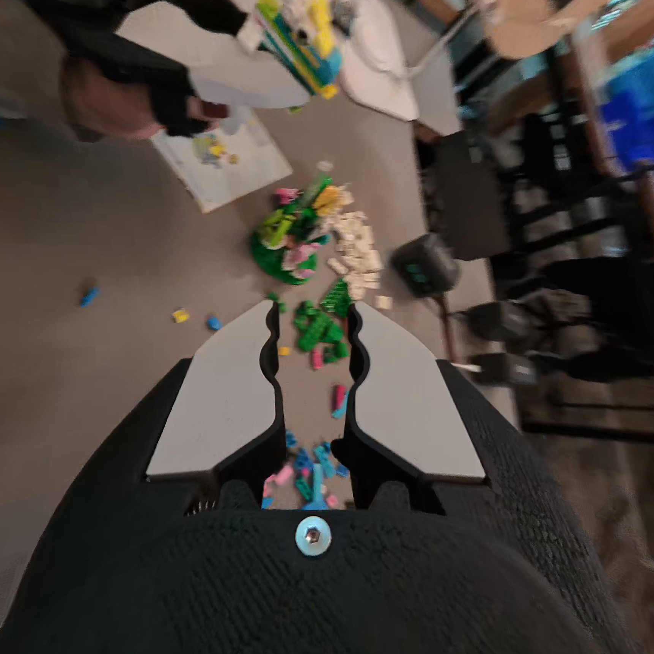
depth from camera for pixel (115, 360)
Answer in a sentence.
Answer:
The distance from the camera to pixel (115, 360) comes out to 22.7 cm.
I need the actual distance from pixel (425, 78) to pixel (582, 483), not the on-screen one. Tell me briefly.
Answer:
The straight-line distance between pixel (425, 78) and pixel (582, 483) is 301.1 cm.
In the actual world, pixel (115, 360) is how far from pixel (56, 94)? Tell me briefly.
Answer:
The estimated distance from pixel (56, 94) to pixel (115, 360) is 17.7 cm.
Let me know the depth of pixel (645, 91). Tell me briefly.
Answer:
Pixel (645, 91) sits 146.3 cm from the camera.
